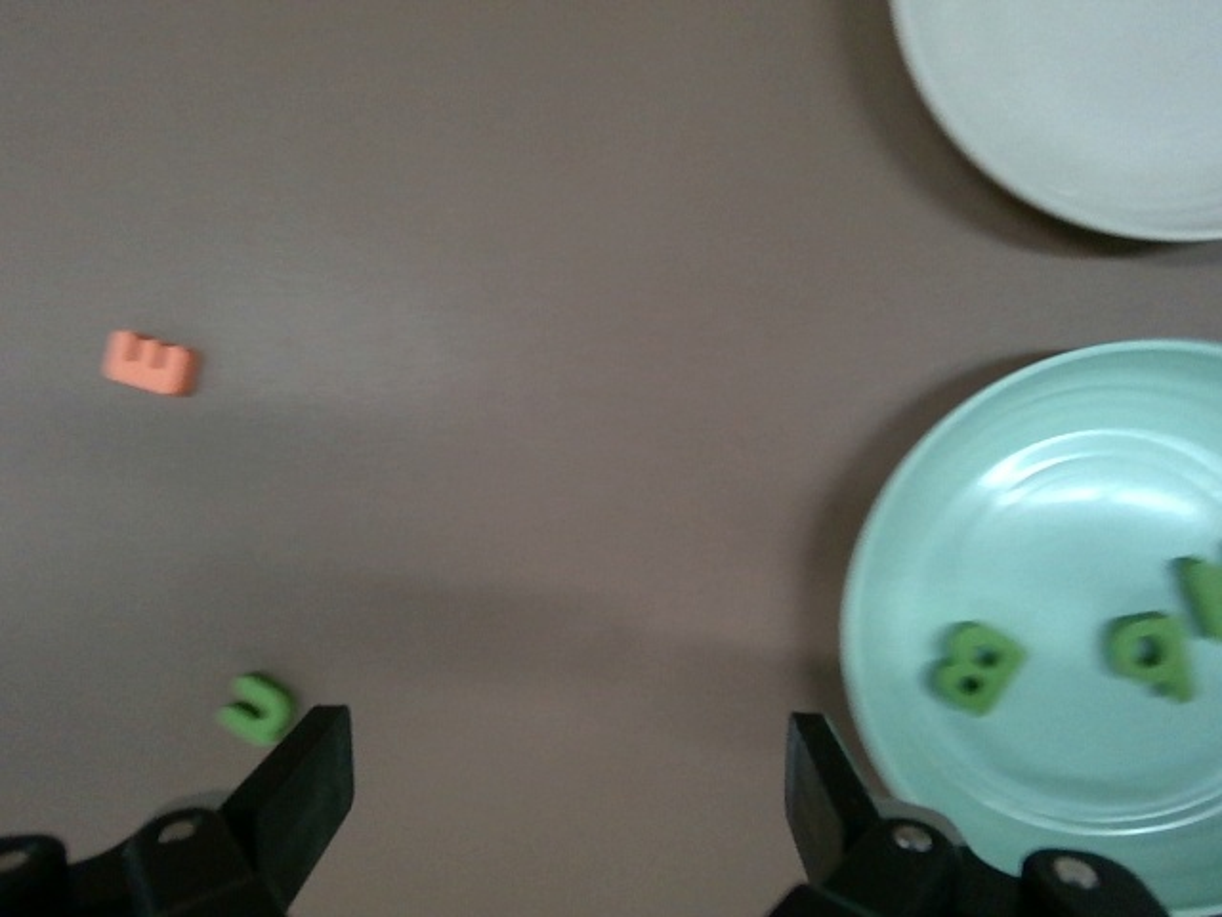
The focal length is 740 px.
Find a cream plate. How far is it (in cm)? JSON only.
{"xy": [1068, 115], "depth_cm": 26.4}
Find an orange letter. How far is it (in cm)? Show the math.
Location: (149, 362)
Edges: (106, 352), (198, 378)
Apparent size = sqrt((198 - 106)**2 + (378 - 352)**2) = 96 px
Physical size ~ 3.7 cm
Depth = focal length * physical size / apparent size = 740 * 3.7 / 96 = 28.5 cm
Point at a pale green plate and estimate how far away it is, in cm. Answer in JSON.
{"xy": [1068, 516], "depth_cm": 27.0}
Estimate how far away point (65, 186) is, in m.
0.303
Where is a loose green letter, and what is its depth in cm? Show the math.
Location: (279, 711)
Edges: (244, 739), (275, 678)
Apparent size = sqrt((275 - 244)**2 + (739 - 678)**2) = 68 px
Physical size ~ 2.8 cm
Depth = focal length * physical size / apparent size = 740 * 2.8 / 68 = 30.5 cm
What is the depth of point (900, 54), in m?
0.273
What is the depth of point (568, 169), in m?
0.285
